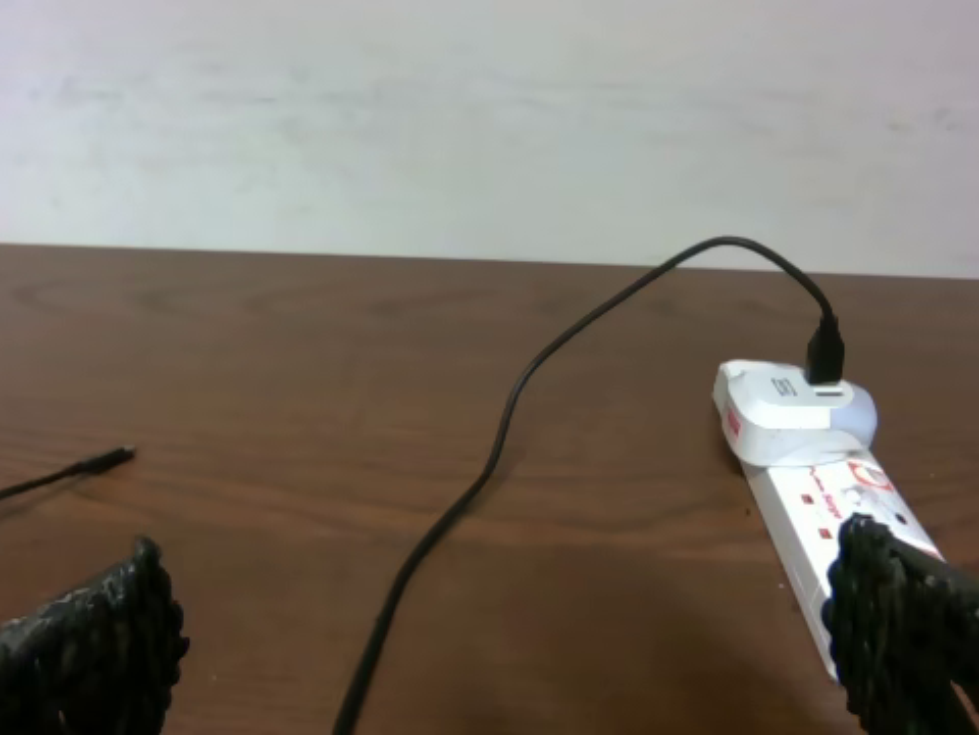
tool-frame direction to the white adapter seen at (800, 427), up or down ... Down.
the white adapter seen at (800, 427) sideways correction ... 15.2cm to the right.
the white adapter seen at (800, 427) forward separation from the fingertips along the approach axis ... 21.0cm.
